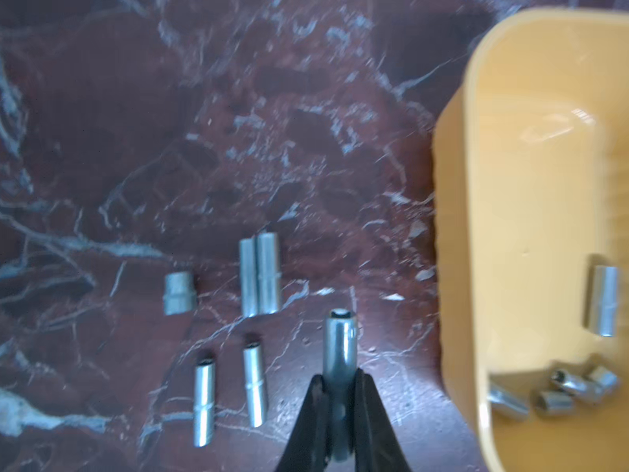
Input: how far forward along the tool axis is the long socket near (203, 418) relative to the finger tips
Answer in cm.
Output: 3.6 centimetres along the approach axis.
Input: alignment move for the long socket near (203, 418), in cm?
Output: Approximately 8.5 centimetres to the left and 8.1 centimetres down.
